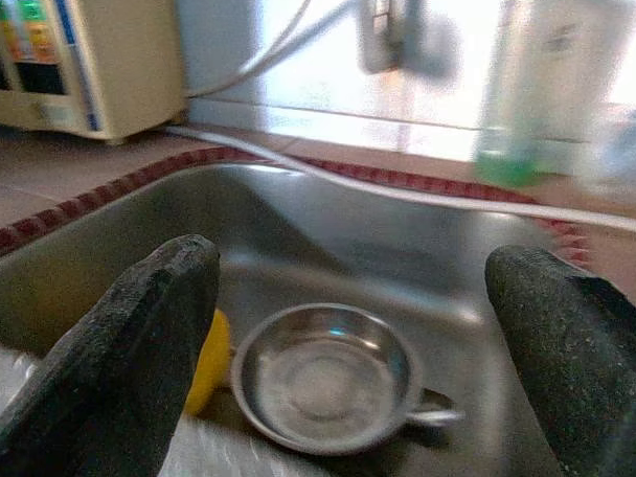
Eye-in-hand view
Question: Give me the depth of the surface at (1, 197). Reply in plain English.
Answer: From where the picture was taken, the surface at (1, 197) is about 0.377 meters away.

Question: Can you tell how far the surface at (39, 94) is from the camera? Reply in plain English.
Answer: From where the picture was taken, the surface at (39, 94) is about 0.450 meters away.

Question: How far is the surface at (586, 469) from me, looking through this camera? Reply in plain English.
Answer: The surface at (586, 469) is at a depth of 0.067 meters.

